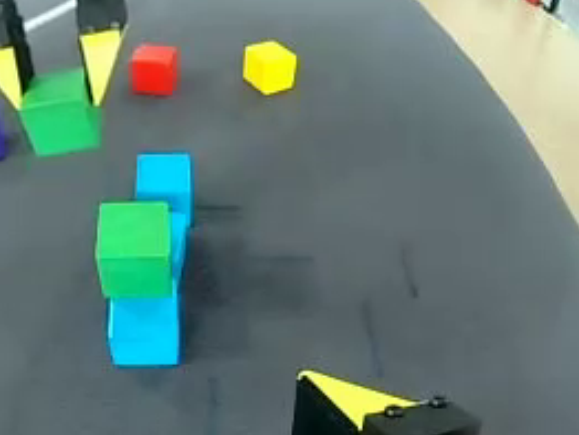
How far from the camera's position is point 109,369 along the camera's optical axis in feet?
0.643

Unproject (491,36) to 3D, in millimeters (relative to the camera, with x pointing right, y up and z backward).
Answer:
(1448, 1162, -2796)

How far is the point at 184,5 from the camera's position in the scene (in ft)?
1.563

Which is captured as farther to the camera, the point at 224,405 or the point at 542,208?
the point at 542,208

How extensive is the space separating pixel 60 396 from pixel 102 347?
32 millimetres

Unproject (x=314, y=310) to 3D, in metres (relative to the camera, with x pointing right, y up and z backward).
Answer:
(0.014, -0.048, -0.242)

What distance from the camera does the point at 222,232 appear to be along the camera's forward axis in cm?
26.5

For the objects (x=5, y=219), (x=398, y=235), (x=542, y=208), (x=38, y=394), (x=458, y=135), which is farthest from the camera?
(x=458, y=135)

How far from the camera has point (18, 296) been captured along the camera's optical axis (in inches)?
8.22

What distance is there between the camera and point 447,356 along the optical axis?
237 mm

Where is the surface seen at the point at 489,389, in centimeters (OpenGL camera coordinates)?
(11.5, -8.9, -22.7)

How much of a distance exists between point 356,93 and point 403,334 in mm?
225

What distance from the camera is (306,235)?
27.5cm

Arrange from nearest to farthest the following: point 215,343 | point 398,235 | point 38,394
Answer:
point 38,394 < point 215,343 < point 398,235

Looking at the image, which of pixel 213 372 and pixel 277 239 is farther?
pixel 277 239

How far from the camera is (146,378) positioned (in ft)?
0.648

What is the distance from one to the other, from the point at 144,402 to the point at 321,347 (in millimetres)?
89

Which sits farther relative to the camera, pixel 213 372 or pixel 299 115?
pixel 299 115

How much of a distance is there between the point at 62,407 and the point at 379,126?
0.298 metres

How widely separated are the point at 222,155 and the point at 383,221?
11.5 centimetres

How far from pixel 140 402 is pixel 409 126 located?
29.2 cm

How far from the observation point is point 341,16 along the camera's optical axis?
1.680 ft

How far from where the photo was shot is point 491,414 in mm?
217
